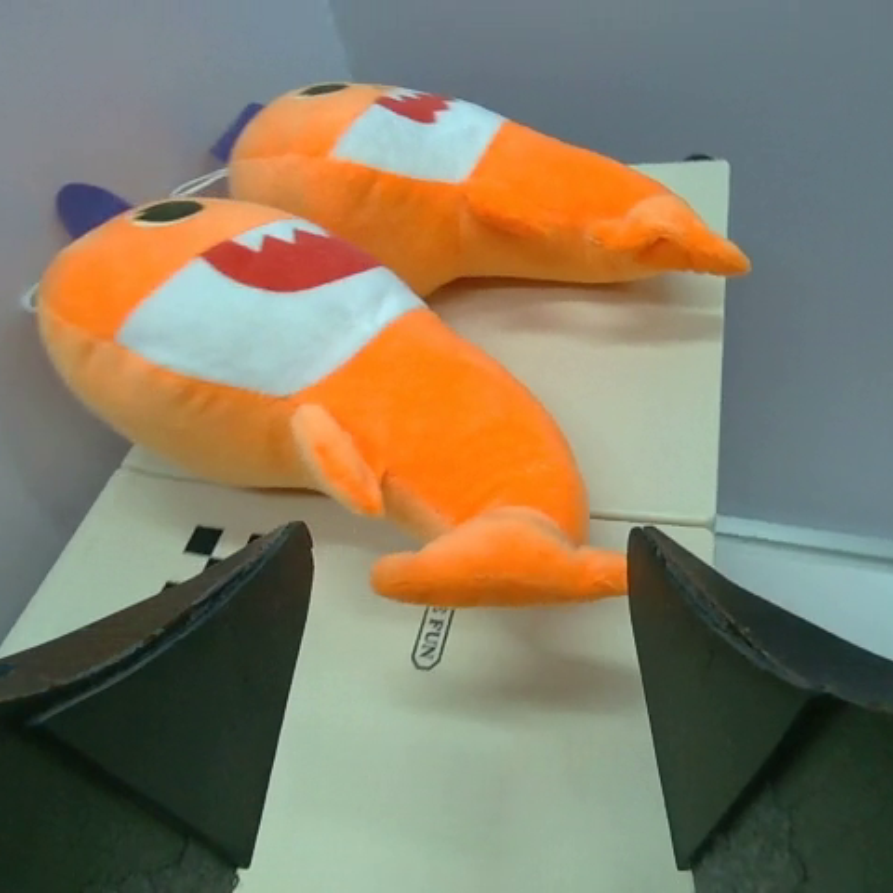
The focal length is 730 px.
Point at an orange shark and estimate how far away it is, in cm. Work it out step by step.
Position in the image: (445, 186)
Endpoints: (454, 277), (515, 124)
Apparent size = √((515 − 454)² + (277 − 124)²) = 165 px
Real size ≈ 7.1 cm
Depth = focal length × real size ÷ apparent size = 730 × 7.1 ÷ 165 = 31.4 cm
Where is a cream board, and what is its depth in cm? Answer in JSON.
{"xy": [493, 771], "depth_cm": 20.6}
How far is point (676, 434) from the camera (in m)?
0.272
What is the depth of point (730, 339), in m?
0.570
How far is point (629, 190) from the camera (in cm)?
29.1
